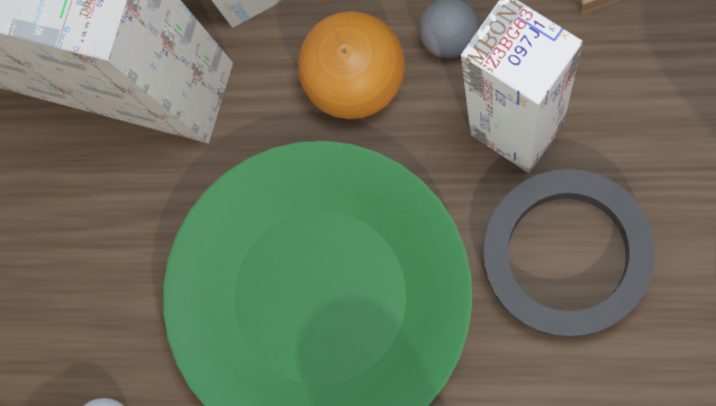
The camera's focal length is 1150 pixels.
Between the plate at <317, 297> and point <494, 27>, the one lying at greater depth is the plate at <317, 297>.
In this image, the depth of the box at <518, 81> is roughly 58 cm.
The picture puts point <368, 332> at a depth of 77 cm.
